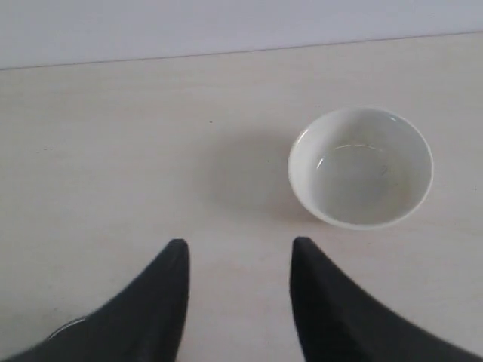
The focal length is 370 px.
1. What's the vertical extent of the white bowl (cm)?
5.6 centimetres
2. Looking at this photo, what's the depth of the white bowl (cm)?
40.6 centimetres
